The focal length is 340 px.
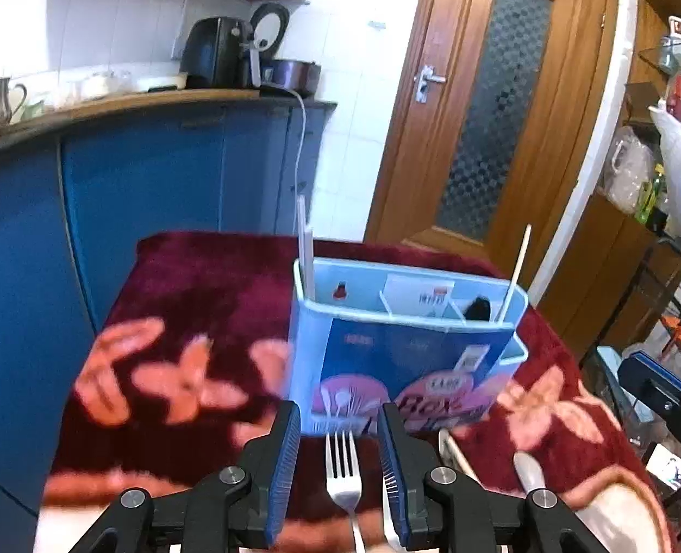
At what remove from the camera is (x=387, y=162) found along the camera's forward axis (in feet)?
4.736

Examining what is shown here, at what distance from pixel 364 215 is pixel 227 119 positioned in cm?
94.6

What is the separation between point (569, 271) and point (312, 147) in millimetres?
1213

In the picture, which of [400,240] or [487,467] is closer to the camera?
[487,467]

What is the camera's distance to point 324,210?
1663mm

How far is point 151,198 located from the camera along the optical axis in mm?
615

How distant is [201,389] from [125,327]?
0.362 feet

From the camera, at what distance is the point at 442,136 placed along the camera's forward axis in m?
1.320

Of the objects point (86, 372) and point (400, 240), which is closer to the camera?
point (86, 372)

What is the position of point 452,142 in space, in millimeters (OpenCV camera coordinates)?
(475, -595, 1317)

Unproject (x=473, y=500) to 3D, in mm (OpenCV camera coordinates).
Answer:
(30, 49, 58)

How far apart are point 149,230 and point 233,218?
365 mm

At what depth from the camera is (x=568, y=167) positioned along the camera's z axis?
1189 millimetres

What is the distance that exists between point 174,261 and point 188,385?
20.0cm

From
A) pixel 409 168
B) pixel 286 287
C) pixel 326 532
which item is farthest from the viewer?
pixel 409 168

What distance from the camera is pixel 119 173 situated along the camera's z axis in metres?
0.503

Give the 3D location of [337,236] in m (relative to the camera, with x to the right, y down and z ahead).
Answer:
(-0.017, -0.204, 1.710)

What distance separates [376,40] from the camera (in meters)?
1.212

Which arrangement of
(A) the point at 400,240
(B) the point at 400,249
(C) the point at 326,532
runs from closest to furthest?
1. (C) the point at 326,532
2. (B) the point at 400,249
3. (A) the point at 400,240

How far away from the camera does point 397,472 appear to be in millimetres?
75

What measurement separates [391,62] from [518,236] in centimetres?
97.3

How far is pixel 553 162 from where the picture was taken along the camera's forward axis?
3.968 ft
